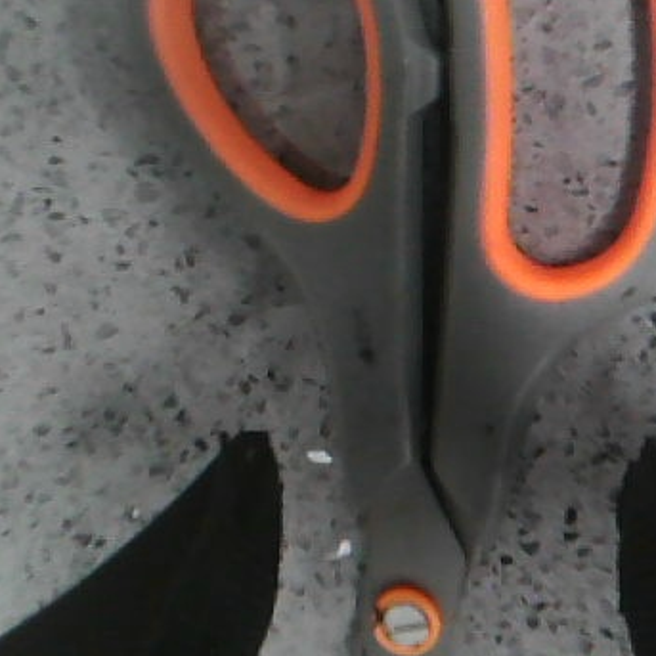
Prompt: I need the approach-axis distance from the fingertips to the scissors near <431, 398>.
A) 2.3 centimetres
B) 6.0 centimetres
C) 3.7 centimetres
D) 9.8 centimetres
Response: A) 2.3 centimetres

